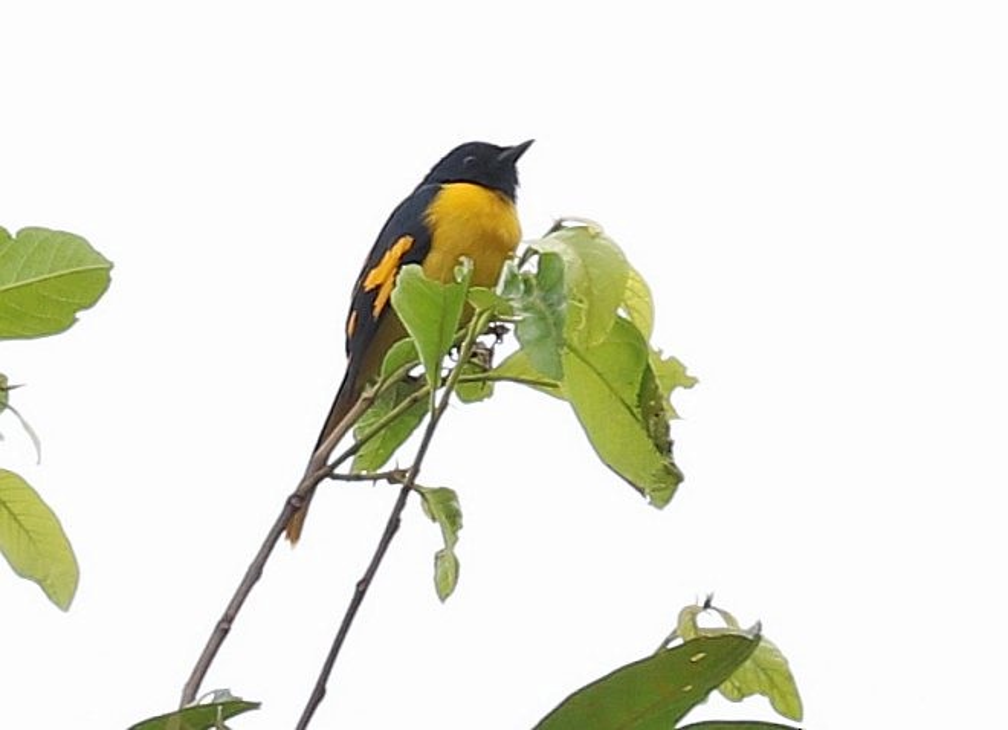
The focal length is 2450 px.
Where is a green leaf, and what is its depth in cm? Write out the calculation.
Pixel: (620, 411)
Edge pixels: (596, 345), (657, 506)
Size in pixels = √((657 − 596)² + (506 − 345)²) = 172 px
Actual size ≈ 6.2 cm
Depth = focal length × actual size ÷ size in pixels = 2450 × 6.2 ÷ 172 = 88.3 cm
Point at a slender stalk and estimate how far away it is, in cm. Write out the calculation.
Pixel: (268, 550)
Edge pixels: (182, 706), (374, 391)
Size in pixels = √((374 − 182)² + (706 − 391)²) = 369 px
Actual size ≈ 12.5 cm
Depth = focal length × actual size ÷ size in pixels = 2450 × 12.5 ÷ 369 = 83.0 cm
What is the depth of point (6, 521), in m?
0.901
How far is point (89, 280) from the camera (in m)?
0.875
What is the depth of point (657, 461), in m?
0.907
